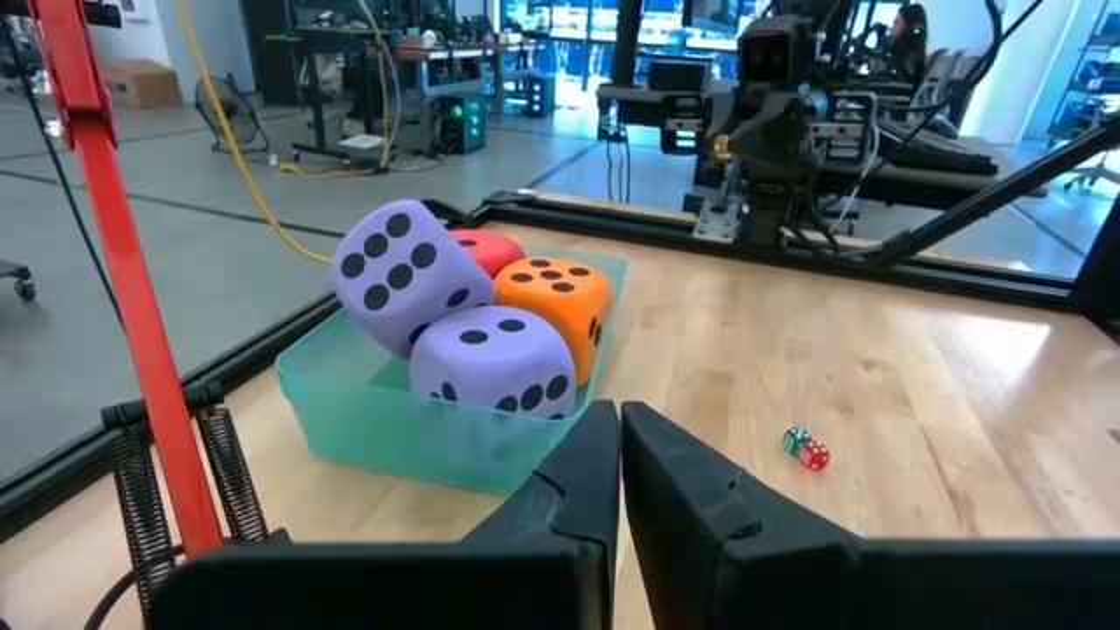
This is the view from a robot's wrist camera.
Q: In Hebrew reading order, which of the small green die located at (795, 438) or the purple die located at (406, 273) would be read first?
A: the small green die
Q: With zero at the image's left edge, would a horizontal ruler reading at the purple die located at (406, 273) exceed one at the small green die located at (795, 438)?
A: no
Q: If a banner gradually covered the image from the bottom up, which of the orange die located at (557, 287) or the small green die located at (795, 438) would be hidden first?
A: the small green die
